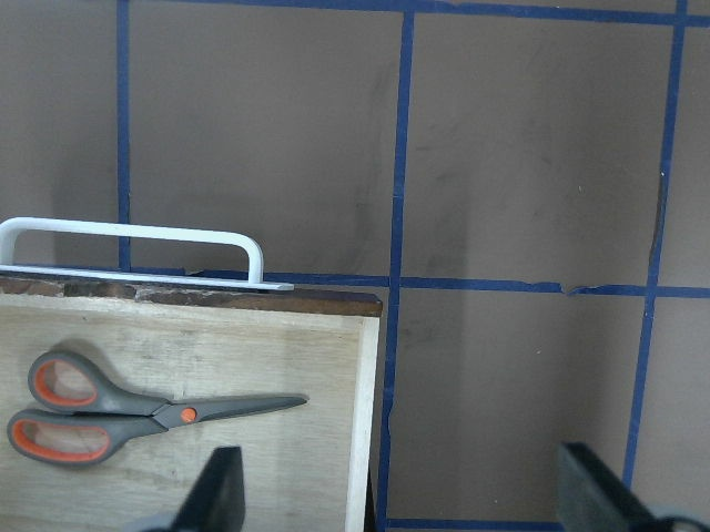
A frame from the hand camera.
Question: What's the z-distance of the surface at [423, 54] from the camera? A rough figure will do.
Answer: Depth: 0.45 m.

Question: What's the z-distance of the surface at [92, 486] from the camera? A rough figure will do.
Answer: Depth: 0.36 m.

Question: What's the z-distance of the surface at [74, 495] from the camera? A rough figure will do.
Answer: Depth: 0.36 m.

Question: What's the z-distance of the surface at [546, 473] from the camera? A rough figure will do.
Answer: Depth: 0.50 m.

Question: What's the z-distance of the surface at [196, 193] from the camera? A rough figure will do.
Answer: Depth: 0.46 m.

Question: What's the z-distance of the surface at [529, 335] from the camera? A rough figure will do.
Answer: Depth: 0.48 m.

